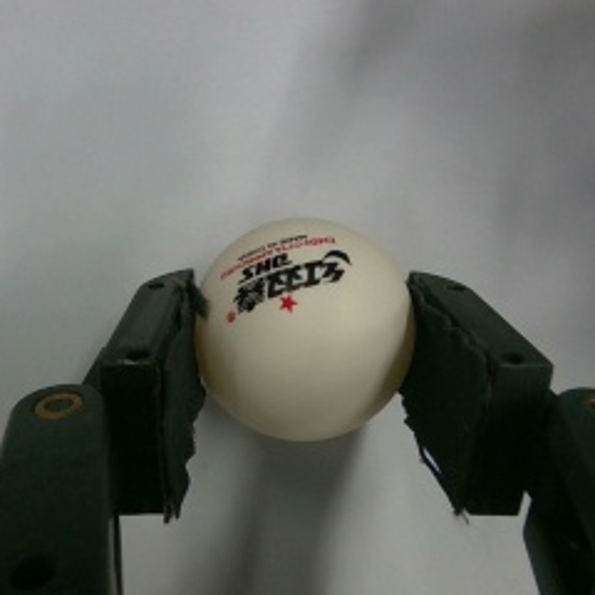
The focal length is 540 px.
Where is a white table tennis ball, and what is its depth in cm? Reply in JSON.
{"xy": [303, 328], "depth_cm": 7.1}
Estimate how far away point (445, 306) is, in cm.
8.2
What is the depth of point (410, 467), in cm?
11.9
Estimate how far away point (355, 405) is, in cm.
7.8
